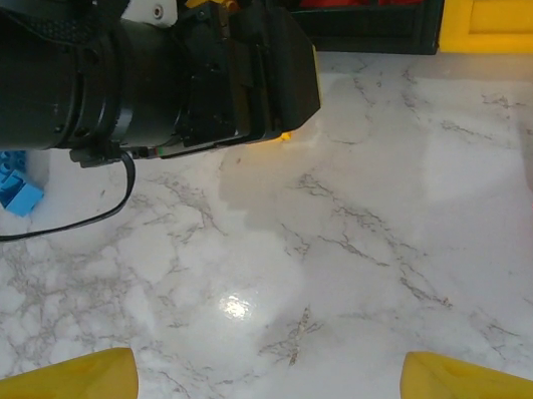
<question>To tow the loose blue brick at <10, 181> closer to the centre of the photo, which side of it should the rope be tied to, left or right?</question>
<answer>right</answer>
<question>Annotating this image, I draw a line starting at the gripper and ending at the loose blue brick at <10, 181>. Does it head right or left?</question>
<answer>left</answer>
